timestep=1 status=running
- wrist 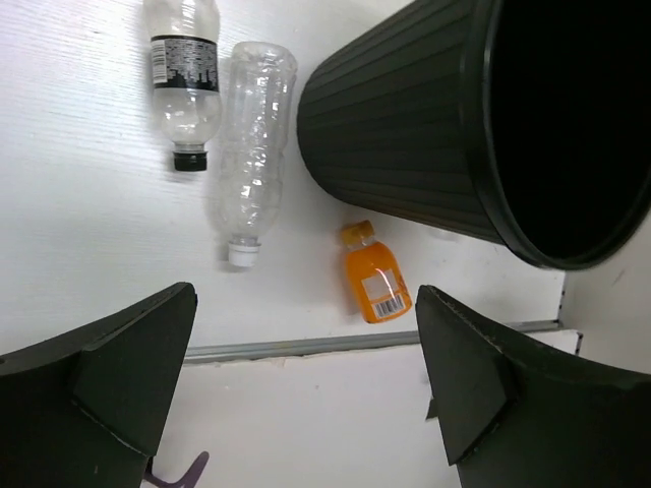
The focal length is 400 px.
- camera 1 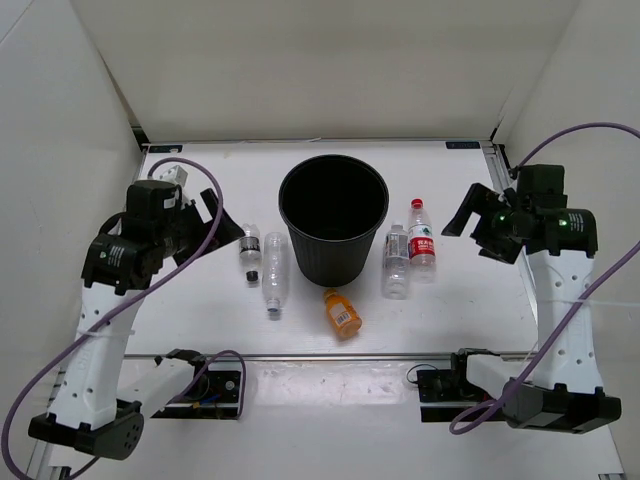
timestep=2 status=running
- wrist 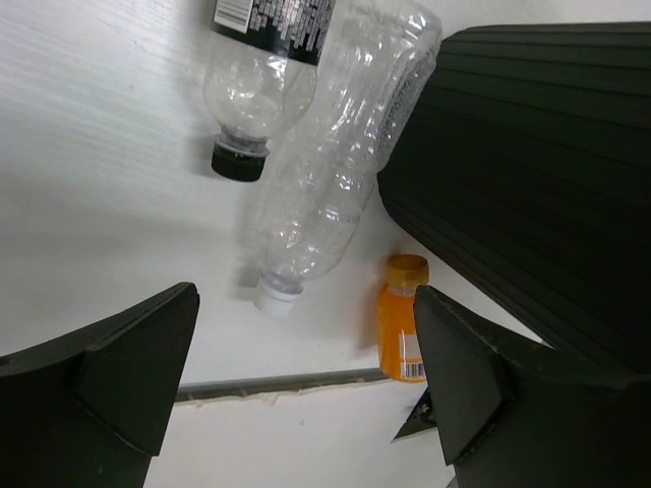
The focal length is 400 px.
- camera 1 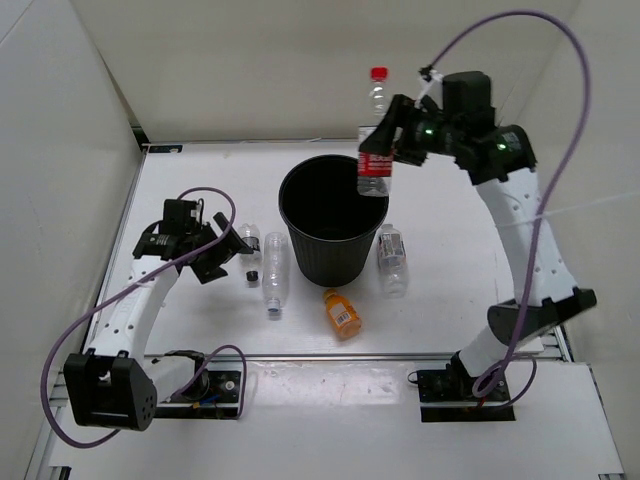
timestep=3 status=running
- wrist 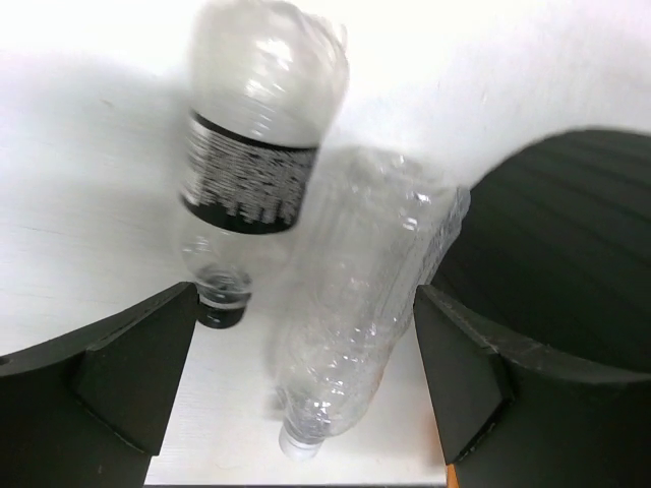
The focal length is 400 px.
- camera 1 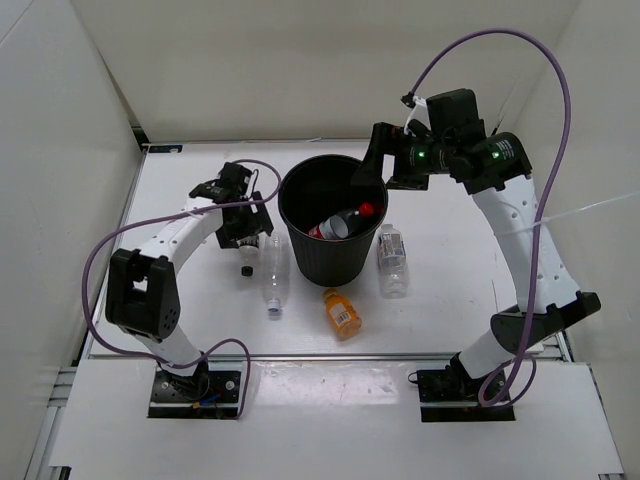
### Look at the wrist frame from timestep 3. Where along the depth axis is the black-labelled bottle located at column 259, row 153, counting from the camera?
Approx. 15.4 centimetres

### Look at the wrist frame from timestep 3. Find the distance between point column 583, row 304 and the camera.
Approx. 15.0 centimetres

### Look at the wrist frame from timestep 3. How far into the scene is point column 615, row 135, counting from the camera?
Approx. 21.3 centimetres

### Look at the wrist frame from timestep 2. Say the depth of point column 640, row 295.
Approx. 16.6 centimetres

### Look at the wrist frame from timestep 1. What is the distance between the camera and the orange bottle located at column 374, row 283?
Approx. 46.0 centimetres

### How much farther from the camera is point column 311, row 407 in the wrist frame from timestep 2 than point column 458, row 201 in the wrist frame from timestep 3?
25.0 centimetres

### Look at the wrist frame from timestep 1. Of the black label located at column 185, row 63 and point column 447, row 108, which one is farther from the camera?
The black label located at column 185, row 63

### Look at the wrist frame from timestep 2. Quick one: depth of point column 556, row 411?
Approx. 5.9 centimetres

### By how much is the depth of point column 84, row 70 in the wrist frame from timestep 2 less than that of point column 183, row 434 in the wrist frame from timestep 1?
24.2 centimetres

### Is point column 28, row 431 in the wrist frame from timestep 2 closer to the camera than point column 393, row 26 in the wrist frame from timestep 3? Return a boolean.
True

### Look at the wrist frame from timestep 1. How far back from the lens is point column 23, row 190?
Approx. 33.6 centimetres

